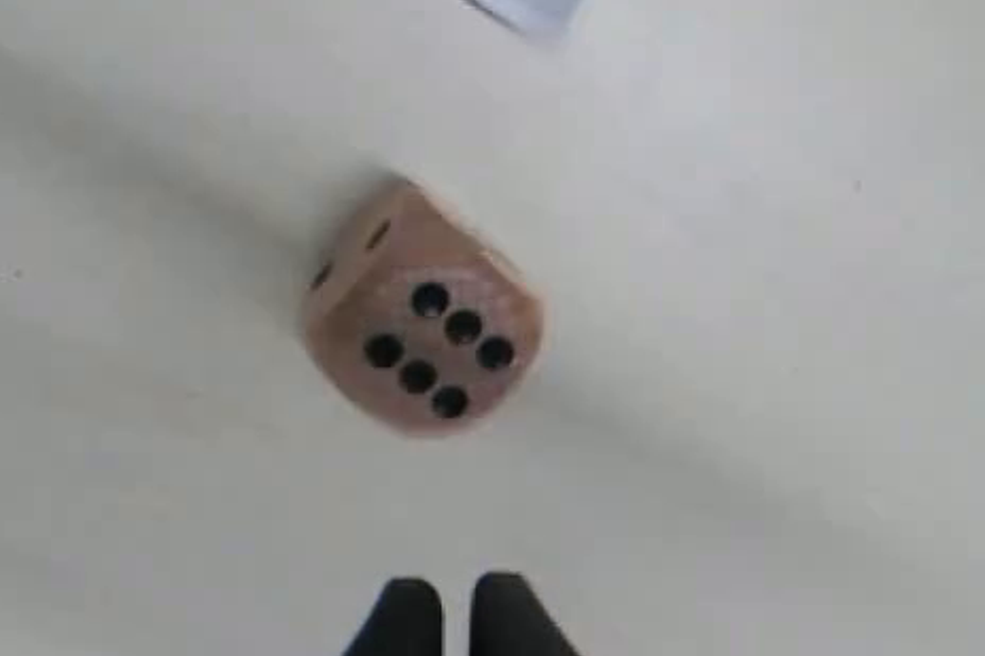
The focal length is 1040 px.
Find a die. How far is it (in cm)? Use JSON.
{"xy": [421, 323], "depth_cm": 14.7}
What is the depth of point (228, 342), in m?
0.17
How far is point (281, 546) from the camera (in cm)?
19.1
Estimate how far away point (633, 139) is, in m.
0.17
